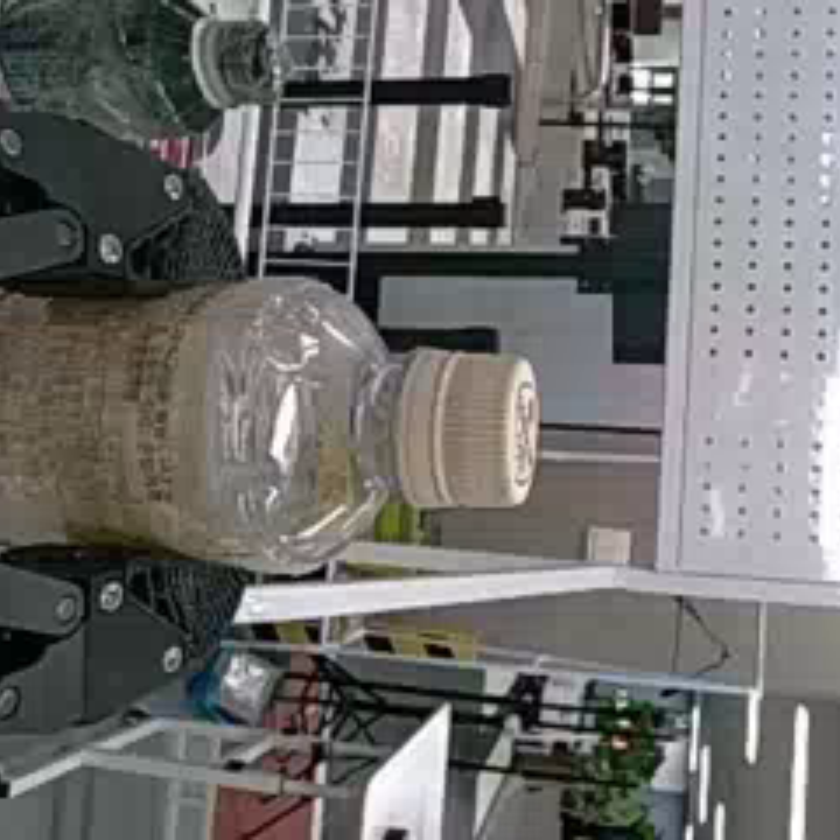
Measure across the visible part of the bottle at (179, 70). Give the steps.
Real size ≈ 13.5 cm
Edges: (5, 70), (285, 70)
Size in the image = 285 − 5 = 280 px
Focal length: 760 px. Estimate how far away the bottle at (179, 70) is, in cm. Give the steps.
Depth = focal length × real size ÷ size in the image = 760 × 13.5 ÷ 280 = 36.6 cm
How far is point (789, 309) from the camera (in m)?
0.542
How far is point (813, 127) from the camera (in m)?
0.548
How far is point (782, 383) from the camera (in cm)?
53.6
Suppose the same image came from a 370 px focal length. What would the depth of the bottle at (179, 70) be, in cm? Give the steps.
Depth = focal length × real size ÷ size in the image = 370 × 13.5 ÷ 280 = 17.8 cm
